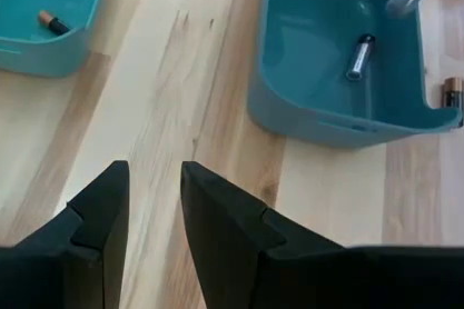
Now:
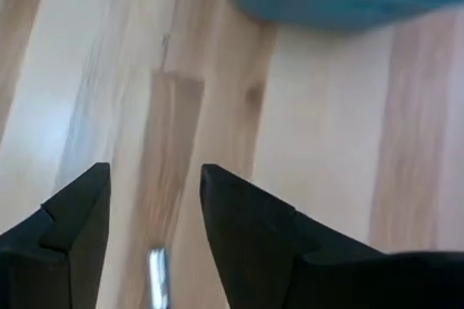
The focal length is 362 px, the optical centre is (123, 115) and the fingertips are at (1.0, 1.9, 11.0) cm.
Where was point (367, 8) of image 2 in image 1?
[358, 129]
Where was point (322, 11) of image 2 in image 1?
[320, 129]
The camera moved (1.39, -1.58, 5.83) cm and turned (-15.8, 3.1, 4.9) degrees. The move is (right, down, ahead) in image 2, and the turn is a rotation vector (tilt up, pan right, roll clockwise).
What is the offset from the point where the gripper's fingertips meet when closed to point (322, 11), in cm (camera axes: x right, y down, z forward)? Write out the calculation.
In image 1: (320, 129)
Lens distortion: small
With the camera's turn undone = (320, 129) rotated by (15.8, -3.1, -4.9) degrees = (298, 12)
Disparity in x = 298 - 322 = -24 px
Pixels from centre = 298 - 123 = 175 px
Depth = (focal length * move right - pixels from centre * move ahead) / disparity = (362 * 1.39 - 175 * 5.83) / (-24) = (503.18 - 1020.25) / (-24) = -517.07 / (-24) = 21.5 cm
Right of the camera = (x - centre x) * depth / focal length = (322 - 123) * 21.5 / 362 = 11.8 cm
Down from the camera = (y - centre y) * depth / focal length = (11 - 115) * 21.5 / 362 = -6.2 cm
From the fingertips = (right, down, depth) - fingertips = (11.8, -6.2, 21.5) - (1.0, 1.9, 11.0) = (10.8, -8.1, 10.5) cm
Between the fingers? no
